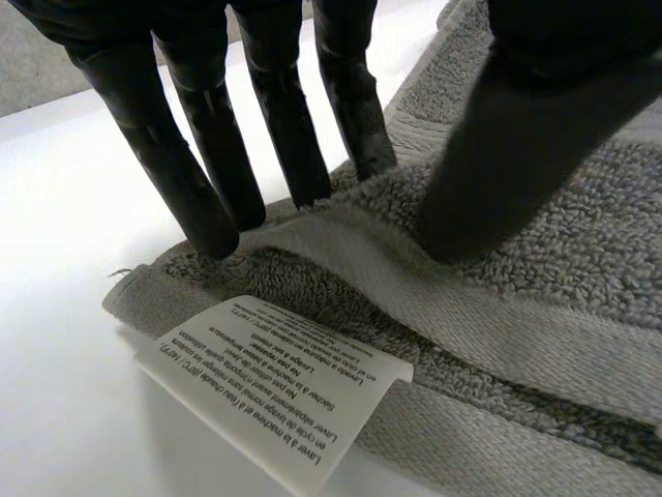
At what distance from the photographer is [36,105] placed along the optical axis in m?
0.508

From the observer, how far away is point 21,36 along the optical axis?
1.555 feet

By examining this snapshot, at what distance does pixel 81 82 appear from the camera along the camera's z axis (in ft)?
1.703

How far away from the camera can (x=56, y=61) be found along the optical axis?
50.0 cm

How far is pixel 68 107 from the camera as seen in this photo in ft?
1.522

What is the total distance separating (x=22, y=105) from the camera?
1.642ft

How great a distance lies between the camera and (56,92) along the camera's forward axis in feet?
1.683
